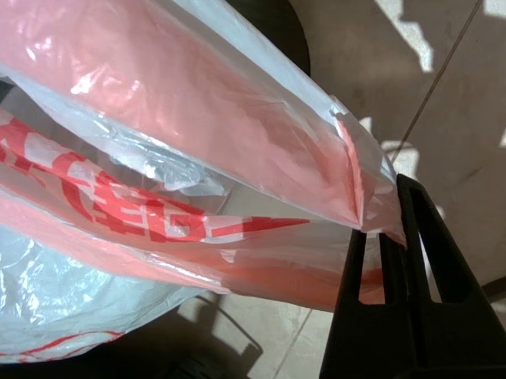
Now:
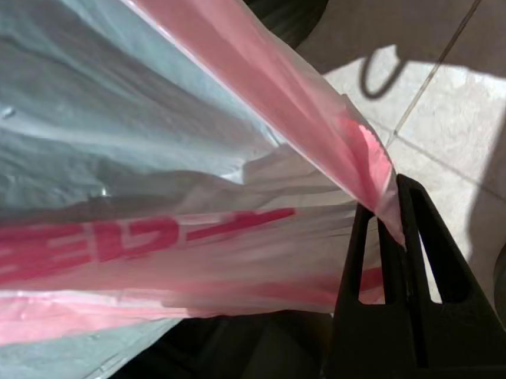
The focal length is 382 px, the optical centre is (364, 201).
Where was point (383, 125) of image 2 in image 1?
hidden
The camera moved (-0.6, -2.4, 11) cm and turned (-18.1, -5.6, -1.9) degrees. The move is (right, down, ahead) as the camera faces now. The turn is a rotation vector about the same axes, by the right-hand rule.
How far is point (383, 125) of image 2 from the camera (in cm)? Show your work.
Match in image 1: hidden, so can't triangulate
Estimated depth ≈ 27.6 cm
